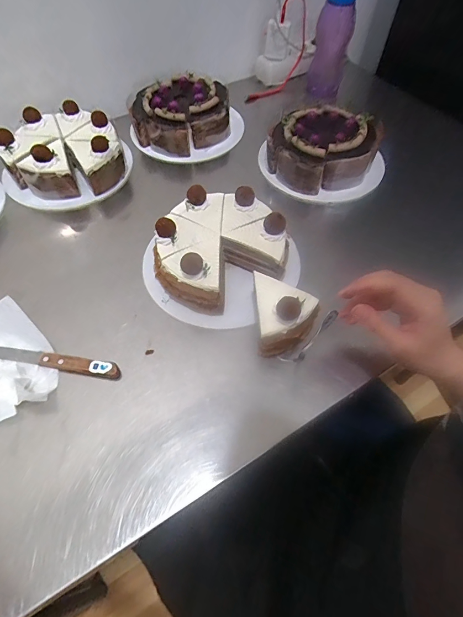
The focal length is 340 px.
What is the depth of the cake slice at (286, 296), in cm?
40.4
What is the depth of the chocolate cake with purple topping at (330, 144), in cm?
57.9
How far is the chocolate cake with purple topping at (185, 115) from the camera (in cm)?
62.3
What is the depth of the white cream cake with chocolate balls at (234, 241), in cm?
45.4
